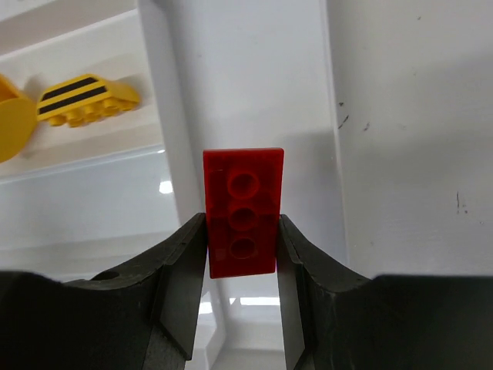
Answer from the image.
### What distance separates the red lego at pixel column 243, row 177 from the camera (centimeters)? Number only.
12.1

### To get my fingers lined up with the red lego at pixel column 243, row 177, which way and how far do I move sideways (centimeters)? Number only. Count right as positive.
+0.2

